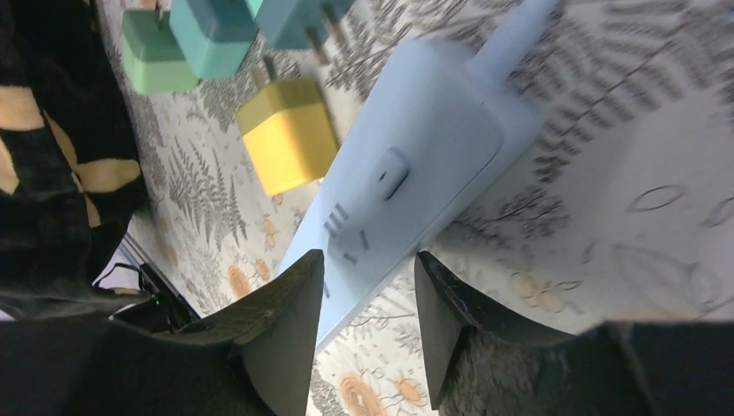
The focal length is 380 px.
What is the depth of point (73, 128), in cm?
35.2
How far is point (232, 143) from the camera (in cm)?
24.9
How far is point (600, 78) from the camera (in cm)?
9.7
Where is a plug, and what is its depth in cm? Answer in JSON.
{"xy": [284, 123], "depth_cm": 15.7}
